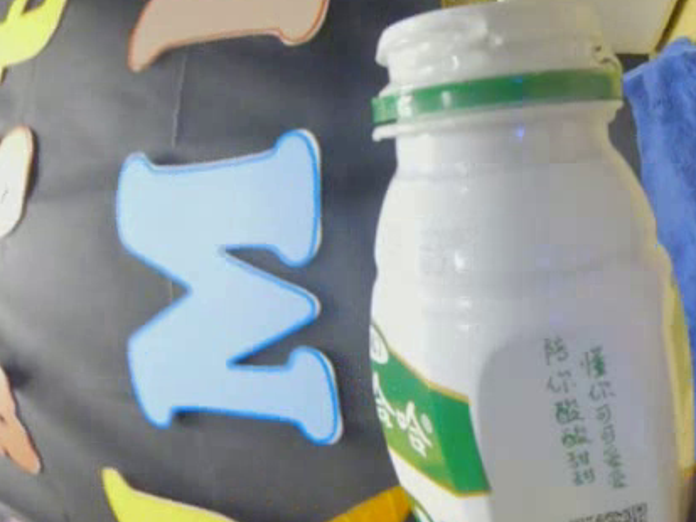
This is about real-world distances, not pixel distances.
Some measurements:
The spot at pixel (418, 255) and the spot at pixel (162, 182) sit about 64 centimetres from each other.
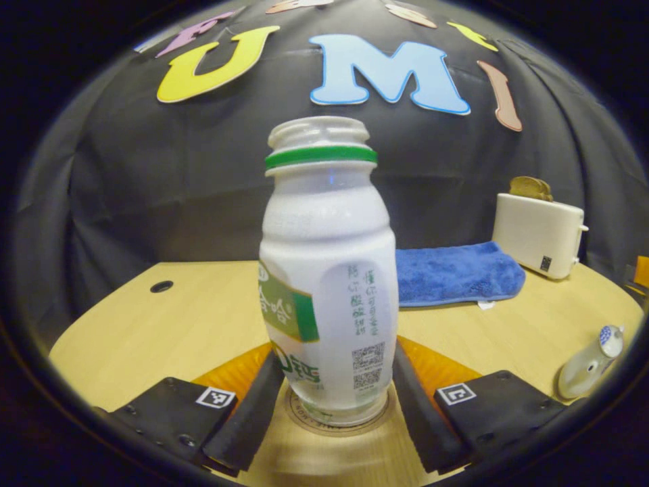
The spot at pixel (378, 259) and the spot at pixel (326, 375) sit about 6 centimetres from each other.
